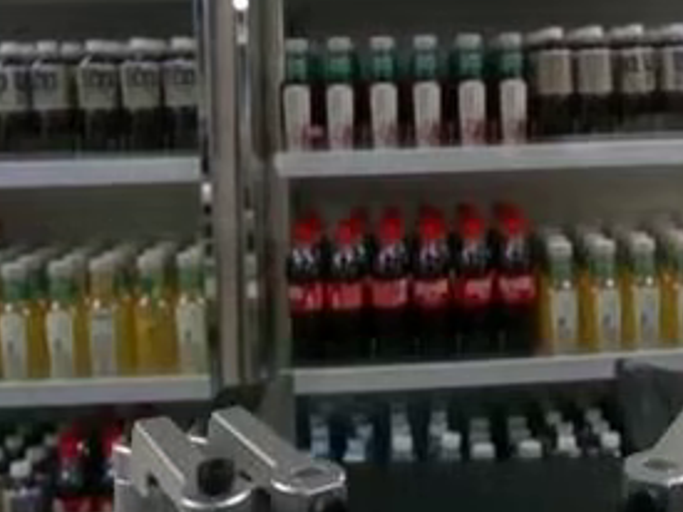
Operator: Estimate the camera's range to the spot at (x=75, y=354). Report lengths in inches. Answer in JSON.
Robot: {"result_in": 55.9}
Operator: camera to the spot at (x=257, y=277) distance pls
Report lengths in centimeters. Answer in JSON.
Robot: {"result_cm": 129.1}
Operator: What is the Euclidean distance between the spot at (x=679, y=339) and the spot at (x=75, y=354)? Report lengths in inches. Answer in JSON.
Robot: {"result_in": 39.4}
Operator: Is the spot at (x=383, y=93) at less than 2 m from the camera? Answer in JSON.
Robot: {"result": true}
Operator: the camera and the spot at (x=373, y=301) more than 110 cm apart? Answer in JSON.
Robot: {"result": true}
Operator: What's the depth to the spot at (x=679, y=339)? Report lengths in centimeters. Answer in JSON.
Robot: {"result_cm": 133.9}
